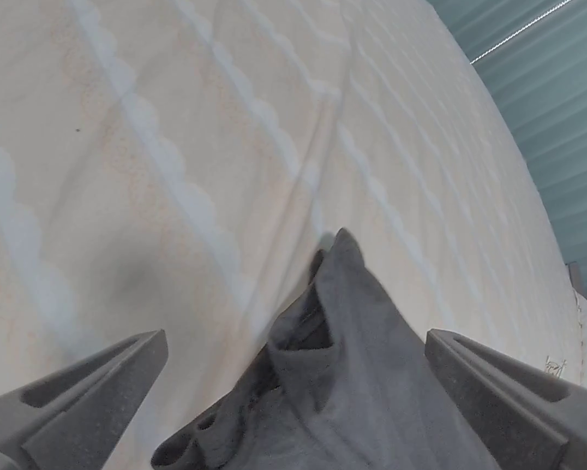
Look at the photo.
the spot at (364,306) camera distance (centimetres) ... 17.5
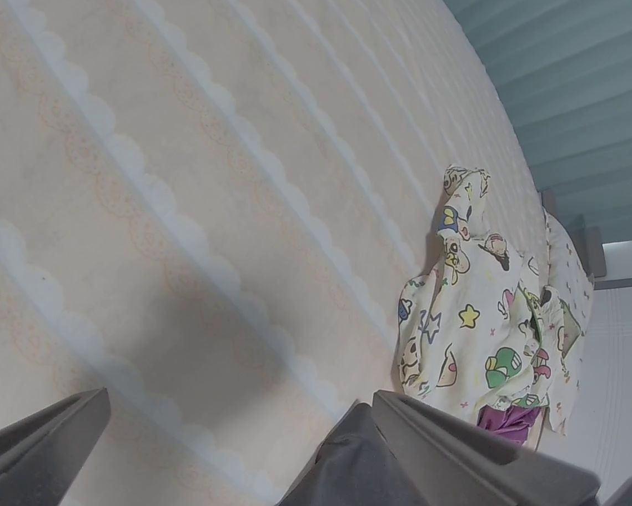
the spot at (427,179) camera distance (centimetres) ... 34.2
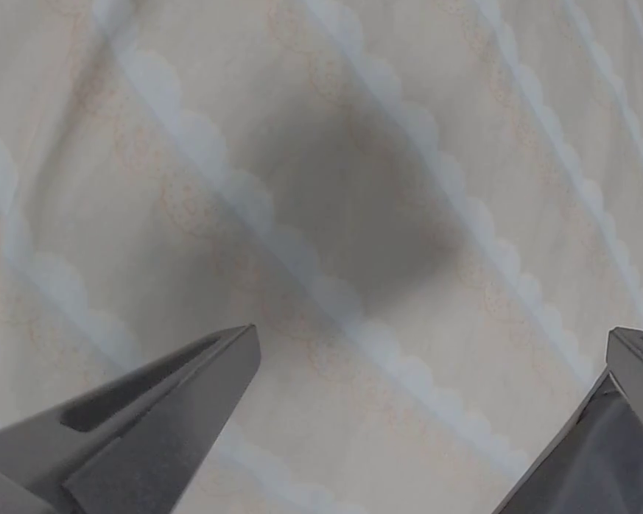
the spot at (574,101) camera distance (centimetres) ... 18.3
